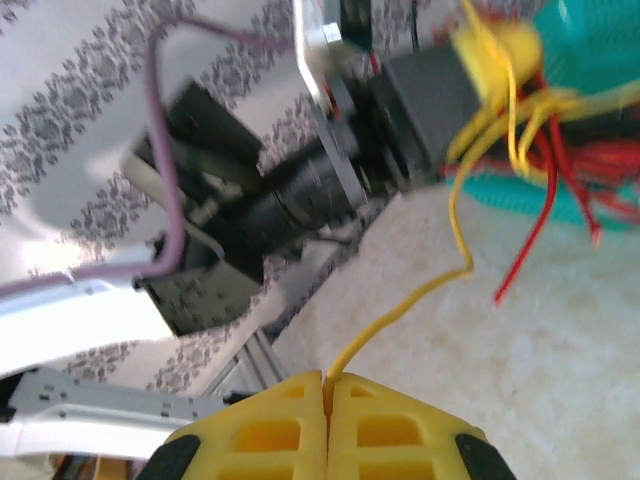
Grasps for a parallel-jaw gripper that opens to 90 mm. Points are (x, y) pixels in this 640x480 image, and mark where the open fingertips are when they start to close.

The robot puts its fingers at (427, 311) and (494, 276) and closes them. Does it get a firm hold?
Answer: No

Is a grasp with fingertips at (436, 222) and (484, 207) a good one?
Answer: Yes

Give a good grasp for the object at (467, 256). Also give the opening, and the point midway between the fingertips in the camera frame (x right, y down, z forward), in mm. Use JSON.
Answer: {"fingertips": [[421, 278], [478, 230]], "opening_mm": 90, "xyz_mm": [159, 13, 484]}

